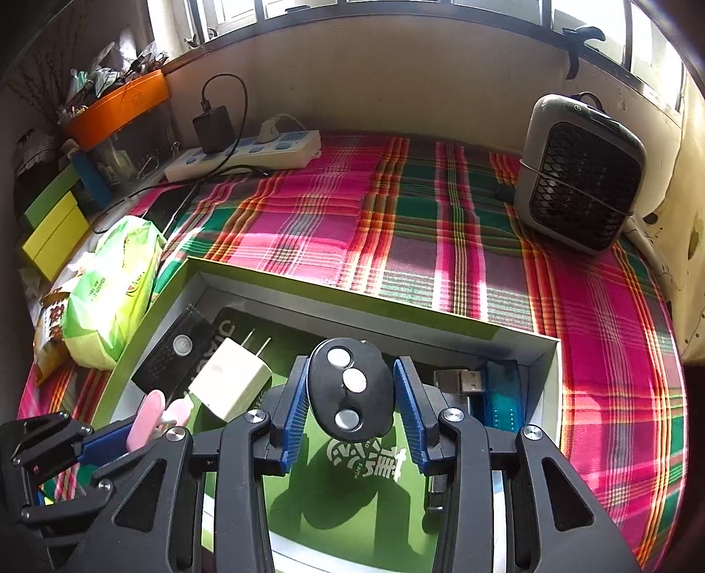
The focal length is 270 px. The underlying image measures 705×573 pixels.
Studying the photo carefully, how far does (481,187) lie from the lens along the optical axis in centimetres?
25.5

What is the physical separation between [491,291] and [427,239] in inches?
2.62

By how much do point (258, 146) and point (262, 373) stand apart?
308 mm

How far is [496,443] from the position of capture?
66mm

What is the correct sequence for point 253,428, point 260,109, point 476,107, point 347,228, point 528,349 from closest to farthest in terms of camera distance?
point 253,428
point 528,349
point 347,228
point 476,107
point 260,109

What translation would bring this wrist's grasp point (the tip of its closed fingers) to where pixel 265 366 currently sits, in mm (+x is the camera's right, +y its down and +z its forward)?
(-47, 2, 10)

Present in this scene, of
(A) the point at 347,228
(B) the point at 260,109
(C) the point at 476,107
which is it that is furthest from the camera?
(B) the point at 260,109

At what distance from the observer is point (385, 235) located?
0.214 metres

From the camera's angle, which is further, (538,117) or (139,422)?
(538,117)

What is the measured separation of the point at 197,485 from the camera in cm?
5.8

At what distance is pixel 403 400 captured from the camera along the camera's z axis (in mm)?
97

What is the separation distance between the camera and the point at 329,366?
110 mm

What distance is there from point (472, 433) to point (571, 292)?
0.178 meters

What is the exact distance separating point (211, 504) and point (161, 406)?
0.062 metres

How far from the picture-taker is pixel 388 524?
9.7cm

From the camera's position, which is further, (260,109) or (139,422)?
(260,109)

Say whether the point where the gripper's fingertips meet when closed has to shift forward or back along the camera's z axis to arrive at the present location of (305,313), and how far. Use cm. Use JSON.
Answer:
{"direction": "forward", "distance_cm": 3.5}

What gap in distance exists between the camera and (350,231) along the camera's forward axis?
0.220m

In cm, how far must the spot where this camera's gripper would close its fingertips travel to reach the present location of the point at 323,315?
4.3

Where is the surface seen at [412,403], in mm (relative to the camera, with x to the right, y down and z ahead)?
(21, 37, 85)

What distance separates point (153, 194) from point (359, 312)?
1.383ft

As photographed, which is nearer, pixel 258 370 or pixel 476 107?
pixel 258 370

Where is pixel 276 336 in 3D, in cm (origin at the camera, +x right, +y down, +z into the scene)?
(-4.6, 2.6, 16.5)

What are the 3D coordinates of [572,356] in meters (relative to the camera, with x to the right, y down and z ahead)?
(0.151, 0.042, 0.136)

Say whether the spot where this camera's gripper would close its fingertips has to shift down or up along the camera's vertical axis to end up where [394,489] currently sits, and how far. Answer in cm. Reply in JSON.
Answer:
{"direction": "down", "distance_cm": 5.9}

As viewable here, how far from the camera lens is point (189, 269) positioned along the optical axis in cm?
17.2

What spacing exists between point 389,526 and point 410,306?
0.372 feet
